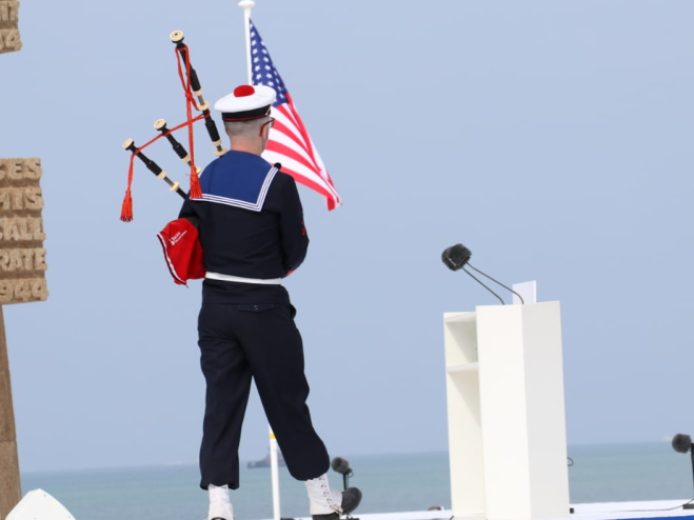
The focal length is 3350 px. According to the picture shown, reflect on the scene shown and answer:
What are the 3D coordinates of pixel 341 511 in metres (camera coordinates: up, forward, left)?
(-1.21, 16.18, 0.03)

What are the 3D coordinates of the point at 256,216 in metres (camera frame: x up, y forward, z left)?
(0.21, 16.00, 0.43)

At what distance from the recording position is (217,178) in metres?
16.1

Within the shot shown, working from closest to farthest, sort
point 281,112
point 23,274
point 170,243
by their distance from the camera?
point 170,243 < point 23,274 < point 281,112

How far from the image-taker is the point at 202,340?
16053 mm

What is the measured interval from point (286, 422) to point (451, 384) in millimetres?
2419

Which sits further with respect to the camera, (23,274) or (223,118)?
(23,274)

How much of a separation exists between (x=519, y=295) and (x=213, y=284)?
1.54 m

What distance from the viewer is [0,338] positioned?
2031 cm

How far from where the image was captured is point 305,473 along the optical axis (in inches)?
630

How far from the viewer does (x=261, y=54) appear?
28704 mm

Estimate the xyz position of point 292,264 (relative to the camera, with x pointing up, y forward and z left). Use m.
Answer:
(-0.02, 16.33, 0.27)

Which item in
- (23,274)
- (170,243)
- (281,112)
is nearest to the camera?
(170,243)

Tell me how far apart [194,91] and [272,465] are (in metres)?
10.1

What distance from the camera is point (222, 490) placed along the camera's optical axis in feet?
51.2

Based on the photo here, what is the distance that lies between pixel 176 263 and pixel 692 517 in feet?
9.59

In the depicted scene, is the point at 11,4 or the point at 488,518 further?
the point at 11,4

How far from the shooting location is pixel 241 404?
625 inches

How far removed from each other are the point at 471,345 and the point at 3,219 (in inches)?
119

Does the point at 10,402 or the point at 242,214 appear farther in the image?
the point at 10,402

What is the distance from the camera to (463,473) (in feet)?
59.9

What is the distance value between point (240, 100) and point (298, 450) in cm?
169

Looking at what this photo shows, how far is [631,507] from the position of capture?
1979 cm
